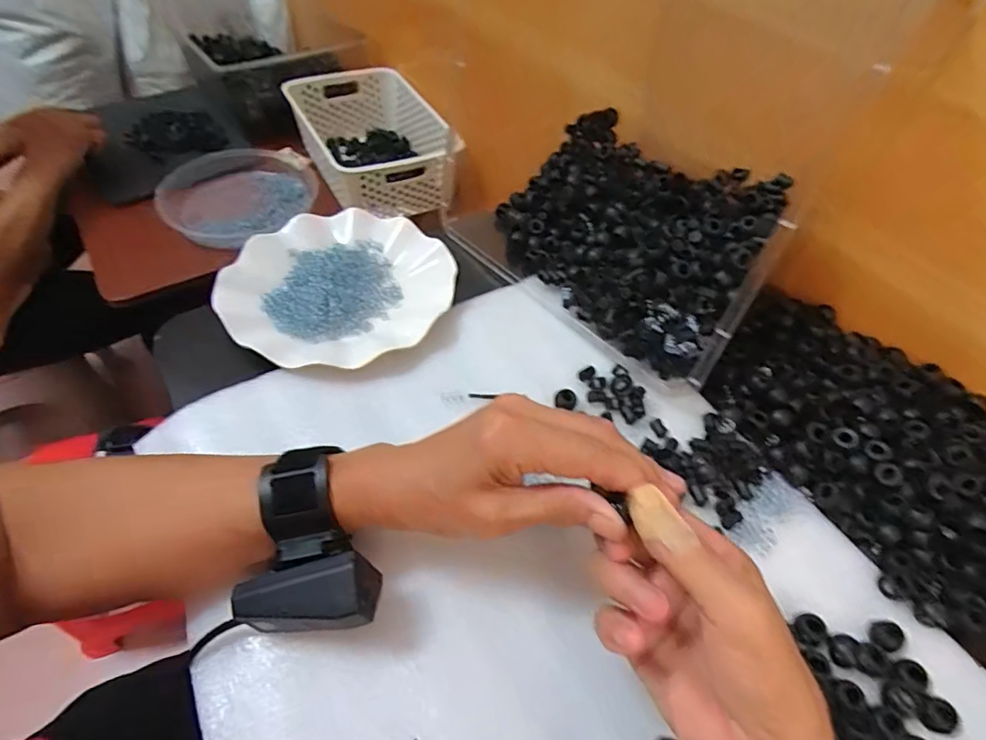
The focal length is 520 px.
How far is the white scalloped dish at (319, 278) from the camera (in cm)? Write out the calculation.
Endpoints: (213, 288), (454, 294)
Real span ~ 20.3 cm
Apparent span = sqrt((454 - 213)**2 + (294 - 288)**2) = 241 px
Distance = focal length * real span / apparent span = 520 * 20.3 / 241 = 43.8 cm
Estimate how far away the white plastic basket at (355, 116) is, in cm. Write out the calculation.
Endpoints: (302, 142), (462, 142)
Real span ~ 27.2 cm
Apparent span = 462 - 302 = 160 px
Distance = focal length * real span / apparent span = 520 * 27.2 / 160 = 88.4 cm
